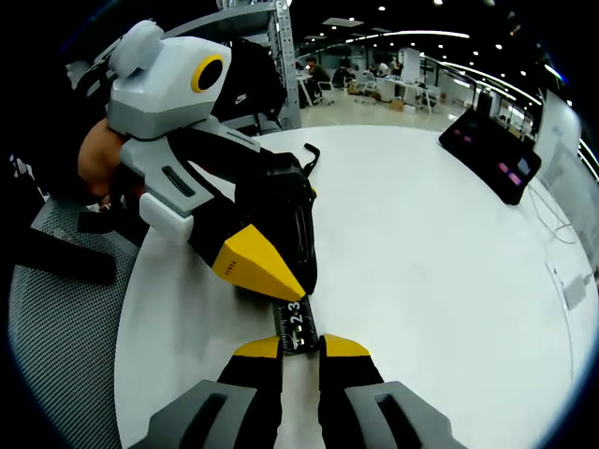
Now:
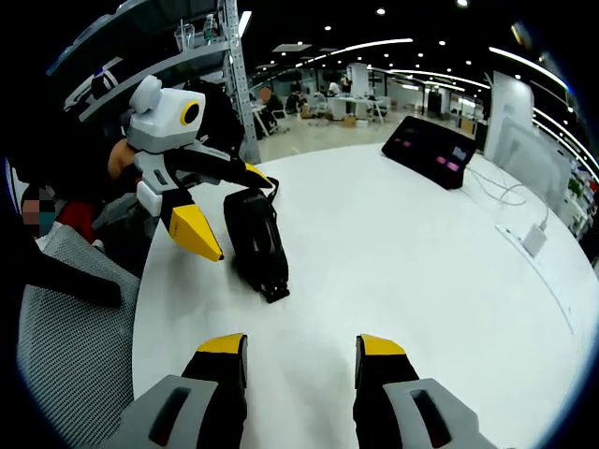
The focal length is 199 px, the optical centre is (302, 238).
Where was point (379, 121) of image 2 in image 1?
[427, 110]
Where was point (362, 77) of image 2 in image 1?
[414, 63]
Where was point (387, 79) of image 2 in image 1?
[439, 70]
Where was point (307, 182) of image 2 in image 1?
[353, 159]
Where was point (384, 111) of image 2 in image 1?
[433, 101]
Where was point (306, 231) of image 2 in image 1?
[346, 222]
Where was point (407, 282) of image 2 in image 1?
[458, 321]
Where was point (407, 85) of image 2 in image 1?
[459, 80]
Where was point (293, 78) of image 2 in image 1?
[342, 53]
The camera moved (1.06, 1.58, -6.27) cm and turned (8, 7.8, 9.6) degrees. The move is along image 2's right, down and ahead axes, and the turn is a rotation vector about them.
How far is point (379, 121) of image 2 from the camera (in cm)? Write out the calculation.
In image 1: (427, 110)
Lens distortion: too large to triangulate
Depth ≈ 372.0 cm
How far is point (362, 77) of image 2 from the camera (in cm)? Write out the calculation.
In image 1: (414, 63)
Lens distortion: too large to triangulate
Depth ≈ 348.9 cm
